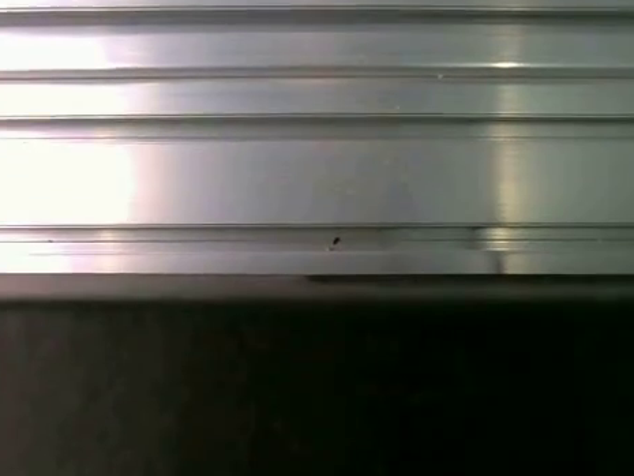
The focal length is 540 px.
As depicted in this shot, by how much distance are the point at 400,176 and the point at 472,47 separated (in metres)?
0.05

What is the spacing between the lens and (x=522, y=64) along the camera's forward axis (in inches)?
7.86

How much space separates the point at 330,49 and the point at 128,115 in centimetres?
7.8

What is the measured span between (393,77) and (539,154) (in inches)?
2.45

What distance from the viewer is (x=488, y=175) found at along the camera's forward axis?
0.21m

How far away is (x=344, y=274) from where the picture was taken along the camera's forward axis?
0.22 meters

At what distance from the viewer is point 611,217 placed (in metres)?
0.21

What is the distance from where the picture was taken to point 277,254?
0.714 ft

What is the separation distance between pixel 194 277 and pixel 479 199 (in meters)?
0.12

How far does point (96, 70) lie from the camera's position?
19.9 cm

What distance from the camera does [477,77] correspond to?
0.655 feet

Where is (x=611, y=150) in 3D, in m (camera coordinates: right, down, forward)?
(0.110, -0.033, 0.203)

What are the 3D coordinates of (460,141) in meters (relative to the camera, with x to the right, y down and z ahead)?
(0.053, -0.036, 0.203)

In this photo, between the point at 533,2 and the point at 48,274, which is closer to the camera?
the point at 533,2

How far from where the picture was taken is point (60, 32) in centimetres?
19.8

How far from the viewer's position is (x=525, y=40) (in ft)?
0.66

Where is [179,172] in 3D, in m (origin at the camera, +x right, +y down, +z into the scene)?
(-0.053, -0.025, 0.206)

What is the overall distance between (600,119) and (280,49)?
0.12 m
